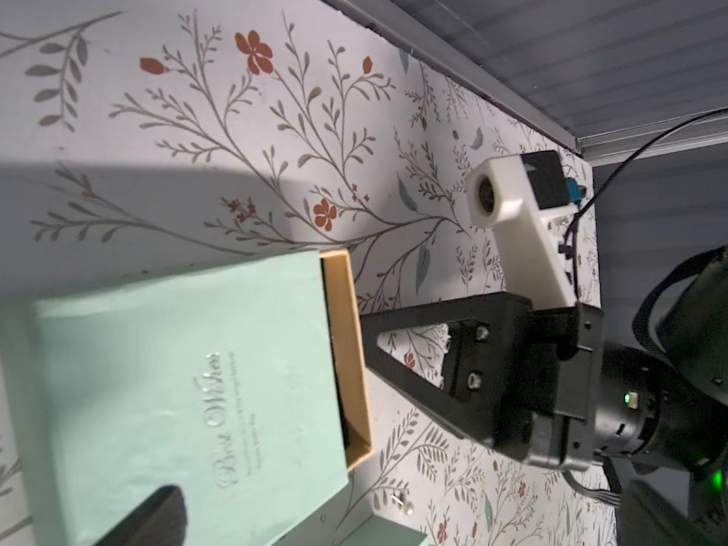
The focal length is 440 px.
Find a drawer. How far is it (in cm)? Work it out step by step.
Position in the image: (349, 354)
Edges: (334, 250), (362, 461)
Size in the image = sqrt((362 - 334)**2 + (461 - 250)**2) = 213 px
True size ~ 8.6 cm
Distance = focal length * true size / size in the image = 440 * 8.6 / 213 = 17.8 cm
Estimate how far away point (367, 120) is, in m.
0.258
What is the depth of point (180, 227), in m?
0.167
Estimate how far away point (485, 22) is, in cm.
35.9
